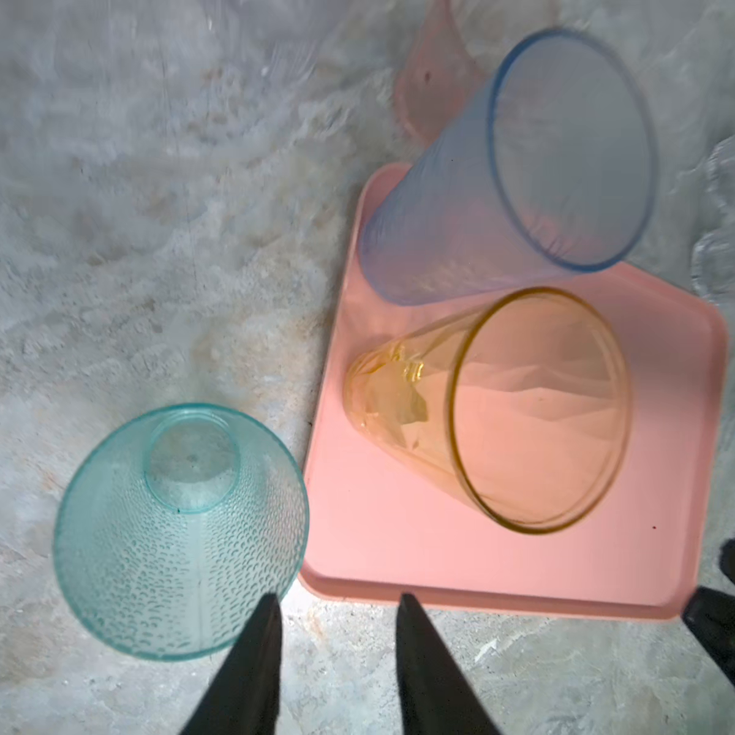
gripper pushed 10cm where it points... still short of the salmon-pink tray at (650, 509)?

Yes

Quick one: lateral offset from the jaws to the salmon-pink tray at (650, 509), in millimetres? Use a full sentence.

Relative to the jaws, the side-to-side position of the salmon-pink tray at (650, 509) is 280mm to the right.

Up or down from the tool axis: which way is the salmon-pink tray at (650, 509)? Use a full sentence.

To aim directly at the salmon-pink tray at (650, 509), the end effector must shift, in its own frame, down.

